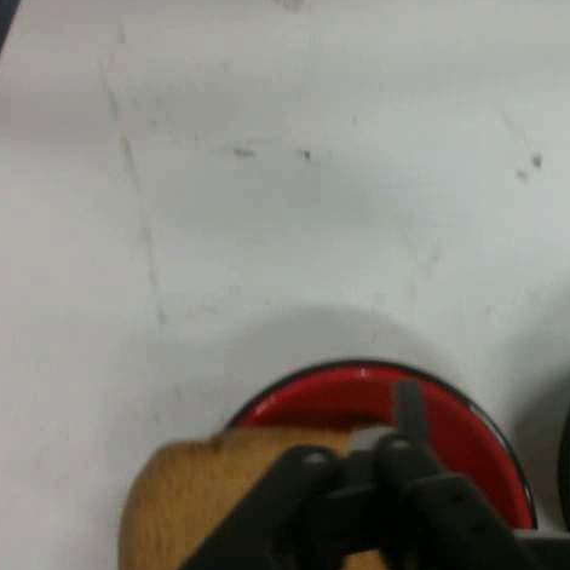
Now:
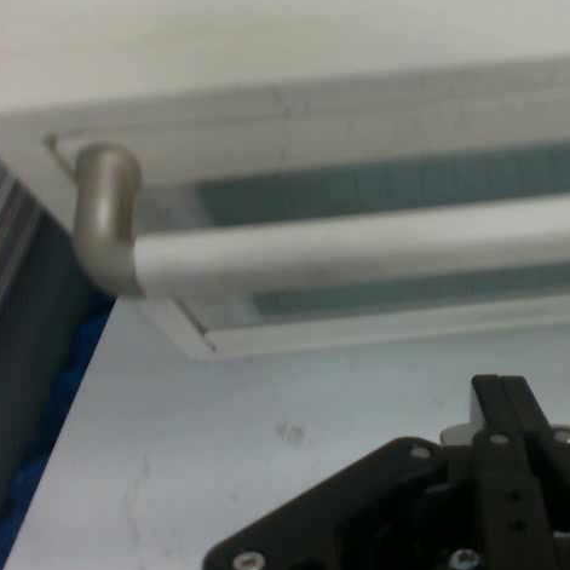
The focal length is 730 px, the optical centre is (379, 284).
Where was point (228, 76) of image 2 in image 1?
out of view
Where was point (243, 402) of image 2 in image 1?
out of view
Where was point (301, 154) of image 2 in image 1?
out of view
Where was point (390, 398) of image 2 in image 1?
out of view
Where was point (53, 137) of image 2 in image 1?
out of view
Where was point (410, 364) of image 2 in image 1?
out of view
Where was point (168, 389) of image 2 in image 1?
out of view
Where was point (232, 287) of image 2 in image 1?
out of view
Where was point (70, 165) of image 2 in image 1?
out of view
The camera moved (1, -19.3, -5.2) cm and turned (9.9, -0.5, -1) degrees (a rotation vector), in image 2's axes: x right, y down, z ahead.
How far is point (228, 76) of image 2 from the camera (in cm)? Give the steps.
Same point in image 1: out of view, so can't triangulate
Depth by eye ≈ 23.3 cm
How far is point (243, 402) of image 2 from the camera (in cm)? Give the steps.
Same point in image 1: out of view, so can't triangulate
Depth by eye ≈ 51.4 cm
